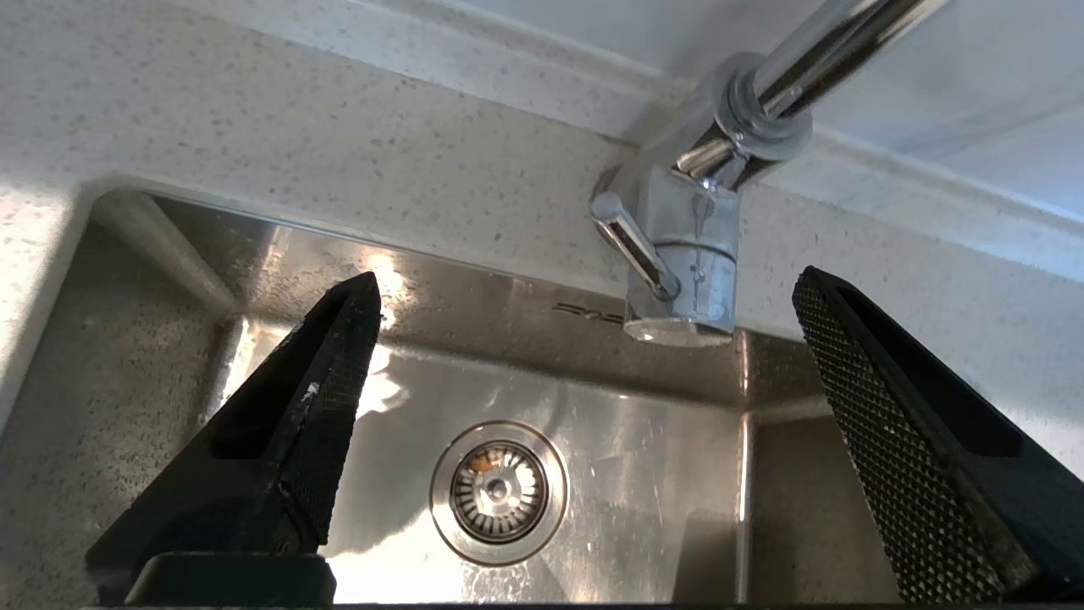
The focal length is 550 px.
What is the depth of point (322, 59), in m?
0.269
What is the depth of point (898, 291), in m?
0.376
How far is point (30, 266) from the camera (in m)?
0.222
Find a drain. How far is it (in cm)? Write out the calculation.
Location: (498, 477)
Endpoints: (498, 422), (498, 564)
Size in pixels = 564 - 422 = 142 px
Physical size ≈ 11.7 cm
Distance = focal length * physical size / size in pixels = 550 * 11.7 / 142 = 45.3 cm
